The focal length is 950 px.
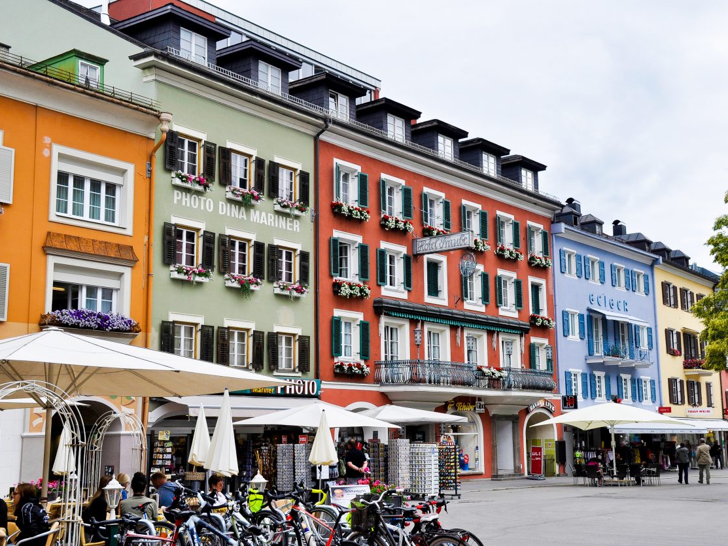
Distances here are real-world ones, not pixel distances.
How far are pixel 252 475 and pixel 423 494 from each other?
6276mm

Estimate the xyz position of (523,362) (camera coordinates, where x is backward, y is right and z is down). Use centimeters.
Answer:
(-4151, 696, 391)

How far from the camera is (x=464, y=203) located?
39022 mm

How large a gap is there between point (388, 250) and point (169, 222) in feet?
34.7

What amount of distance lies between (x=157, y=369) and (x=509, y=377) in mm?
29089

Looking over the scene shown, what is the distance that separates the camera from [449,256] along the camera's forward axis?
37705mm

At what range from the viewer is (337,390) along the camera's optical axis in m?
31.5

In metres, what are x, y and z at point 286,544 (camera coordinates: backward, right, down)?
(-12.70, -1.04, 3.62)

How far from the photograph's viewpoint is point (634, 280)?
2104 inches

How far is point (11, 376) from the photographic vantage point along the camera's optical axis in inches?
494

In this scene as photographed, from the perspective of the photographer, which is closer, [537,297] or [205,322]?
[205,322]

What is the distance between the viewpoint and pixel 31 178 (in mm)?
23130

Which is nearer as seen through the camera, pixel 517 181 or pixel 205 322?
pixel 205 322

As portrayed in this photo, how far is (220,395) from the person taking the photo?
2735 cm

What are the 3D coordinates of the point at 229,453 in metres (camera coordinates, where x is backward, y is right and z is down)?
(-15.61, -2.20, 2.96)

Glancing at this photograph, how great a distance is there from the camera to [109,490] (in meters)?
12.3

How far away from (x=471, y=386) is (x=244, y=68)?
14.6 meters

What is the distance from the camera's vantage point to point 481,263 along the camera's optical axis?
3956cm

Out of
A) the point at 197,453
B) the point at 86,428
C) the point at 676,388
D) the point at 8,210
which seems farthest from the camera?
the point at 676,388

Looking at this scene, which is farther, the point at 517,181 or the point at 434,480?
the point at 517,181

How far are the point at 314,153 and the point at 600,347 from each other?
73.7 feet

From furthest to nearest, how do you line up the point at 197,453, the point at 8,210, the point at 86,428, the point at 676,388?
the point at 676,388
the point at 86,428
the point at 8,210
the point at 197,453

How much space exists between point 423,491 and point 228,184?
34.9 feet
